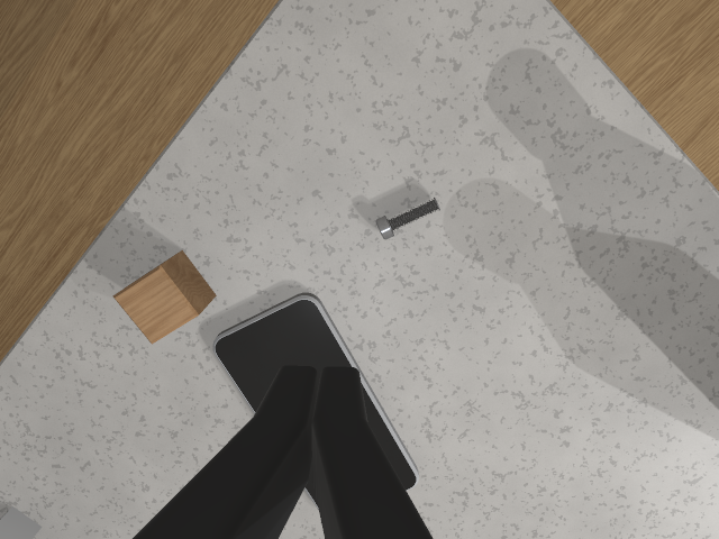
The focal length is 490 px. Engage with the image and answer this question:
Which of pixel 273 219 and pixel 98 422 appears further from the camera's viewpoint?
pixel 98 422

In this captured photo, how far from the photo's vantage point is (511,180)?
0.264 m

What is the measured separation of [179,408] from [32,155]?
3.791 ft

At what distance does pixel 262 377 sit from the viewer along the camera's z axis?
0.295m

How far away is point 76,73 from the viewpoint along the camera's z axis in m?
1.116

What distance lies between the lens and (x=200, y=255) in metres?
0.282

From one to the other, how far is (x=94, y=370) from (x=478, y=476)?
0.257 meters

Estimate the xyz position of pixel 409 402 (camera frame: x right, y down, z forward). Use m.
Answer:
(0.032, 0.084, 0.306)

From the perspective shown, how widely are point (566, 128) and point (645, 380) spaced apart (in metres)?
0.162

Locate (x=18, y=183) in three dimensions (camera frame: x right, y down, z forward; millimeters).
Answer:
(-840, -212, 1196)

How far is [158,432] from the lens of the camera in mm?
319

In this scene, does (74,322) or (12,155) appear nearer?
(74,322)

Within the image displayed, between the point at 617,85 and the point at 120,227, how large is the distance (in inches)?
10.98

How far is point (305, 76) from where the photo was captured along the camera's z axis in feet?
0.824

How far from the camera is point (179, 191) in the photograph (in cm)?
27.1

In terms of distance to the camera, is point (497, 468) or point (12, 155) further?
point (12, 155)

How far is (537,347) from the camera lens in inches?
11.52
